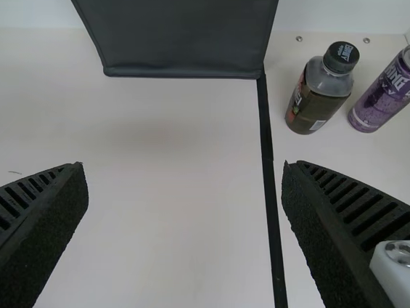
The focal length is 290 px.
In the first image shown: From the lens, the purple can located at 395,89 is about 39 cm away.
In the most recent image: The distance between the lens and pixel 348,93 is 39 cm.
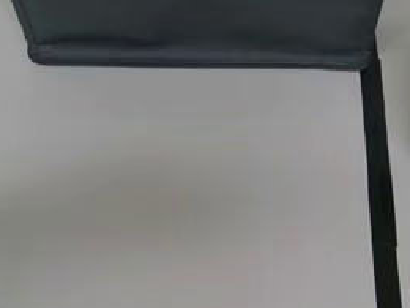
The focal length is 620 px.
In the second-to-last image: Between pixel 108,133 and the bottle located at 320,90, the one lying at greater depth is pixel 108,133.
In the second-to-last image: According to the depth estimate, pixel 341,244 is 7 cm from the camera.
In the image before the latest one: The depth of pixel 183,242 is 42 cm.
